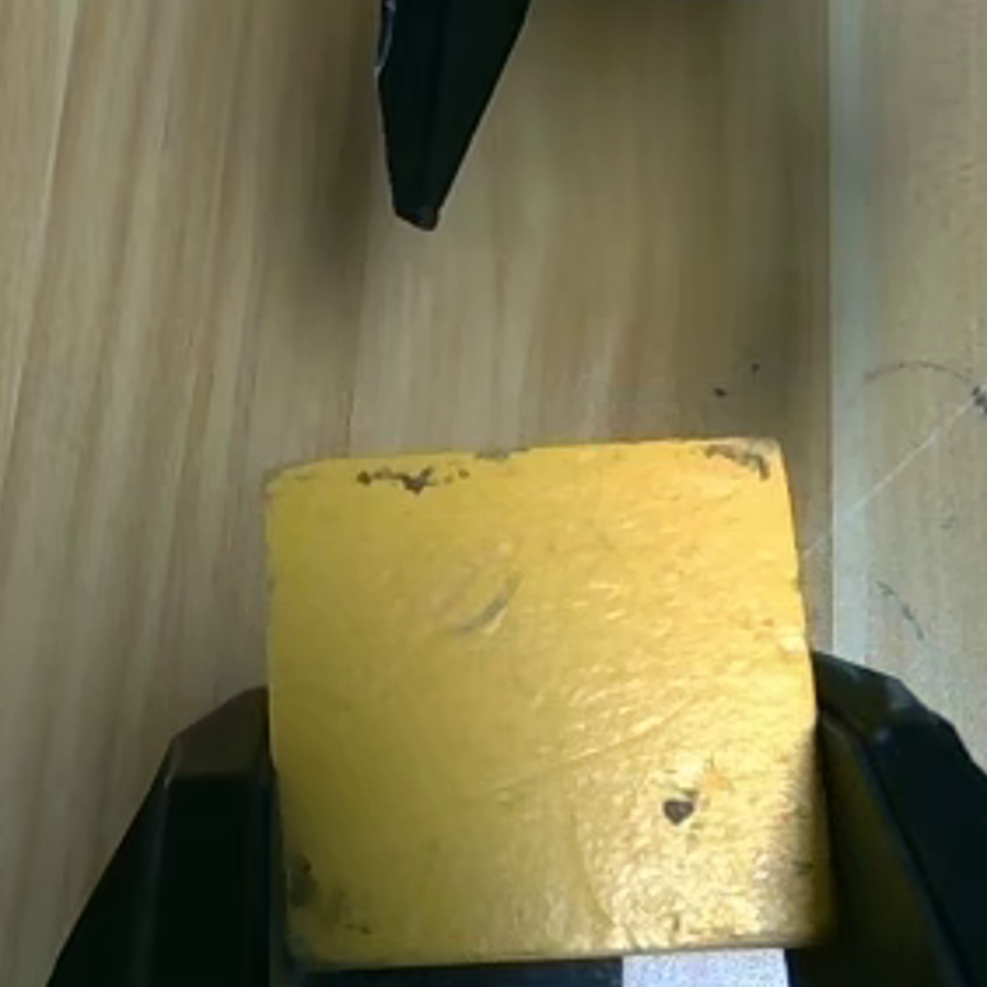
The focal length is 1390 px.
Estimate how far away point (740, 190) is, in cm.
24.1
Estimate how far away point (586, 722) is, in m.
0.110
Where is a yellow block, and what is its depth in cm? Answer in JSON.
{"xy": [544, 680], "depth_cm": 11.1}
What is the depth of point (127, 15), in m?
0.255
